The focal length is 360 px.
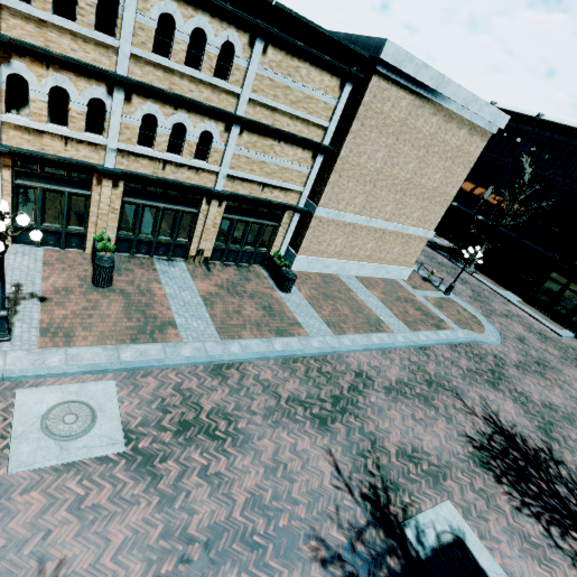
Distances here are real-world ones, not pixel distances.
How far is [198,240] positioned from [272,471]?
9684 mm

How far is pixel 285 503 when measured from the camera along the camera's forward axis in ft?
26.8

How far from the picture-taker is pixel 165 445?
8.25 meters

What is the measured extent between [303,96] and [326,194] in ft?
14.8

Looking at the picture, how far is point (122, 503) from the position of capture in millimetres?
6951

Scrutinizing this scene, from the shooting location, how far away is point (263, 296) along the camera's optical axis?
15284mm

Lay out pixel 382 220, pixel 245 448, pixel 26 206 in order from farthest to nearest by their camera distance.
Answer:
pixel 382 220 > pixel 26 206 > pixel 245 448

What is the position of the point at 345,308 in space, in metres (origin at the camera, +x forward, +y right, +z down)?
(17.09, 2.70, 0.95)

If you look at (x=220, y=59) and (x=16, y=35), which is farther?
(x=220, y=59)

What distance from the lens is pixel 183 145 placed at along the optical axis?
12705mm

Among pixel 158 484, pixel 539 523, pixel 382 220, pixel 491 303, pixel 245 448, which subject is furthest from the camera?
pixel 491 303

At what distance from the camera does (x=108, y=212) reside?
1273 centimetres

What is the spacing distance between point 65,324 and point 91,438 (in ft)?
12.4

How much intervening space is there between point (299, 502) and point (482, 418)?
900 cm

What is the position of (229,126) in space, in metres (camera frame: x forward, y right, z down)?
(12.92, -2.16, -5.90)

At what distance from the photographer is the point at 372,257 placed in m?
21.0

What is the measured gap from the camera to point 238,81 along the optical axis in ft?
40.0

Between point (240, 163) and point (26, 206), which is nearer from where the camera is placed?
point (26, 206)

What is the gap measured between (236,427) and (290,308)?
21.6 ft

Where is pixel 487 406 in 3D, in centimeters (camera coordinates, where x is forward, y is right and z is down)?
(1470, 806, 476)

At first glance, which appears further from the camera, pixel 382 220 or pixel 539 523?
pixel 382 220

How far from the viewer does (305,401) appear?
1110 cm

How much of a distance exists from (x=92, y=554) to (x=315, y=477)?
4.95 meters
